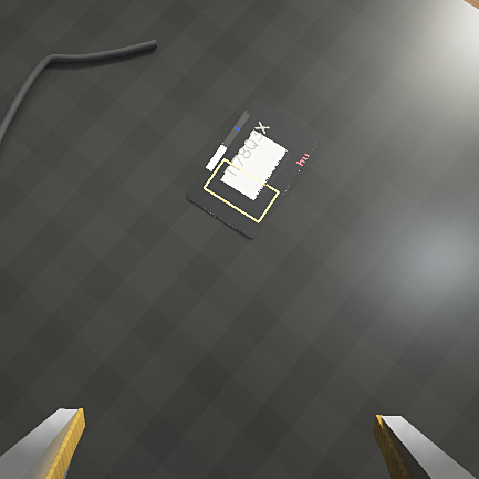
> How far ahead of the fingertips is the point at [128, 76], measured along the gripper's pointing direction? Tell me briefly.
8.4 inches along the approach axis.
> The point at [128, 76]: left or right of the hand? Tell me briefly.
Easy: left.
> What horizontal-and-vertical displacement aligns the gripper with the point at [376, 56]? Reply in plain English.
4.1 inches to the right and 4.8 inches up in the end effector's frame.
> For this frame, decide whether the end effector is aligned with the point at [245, 385] to within 2 inches.
No
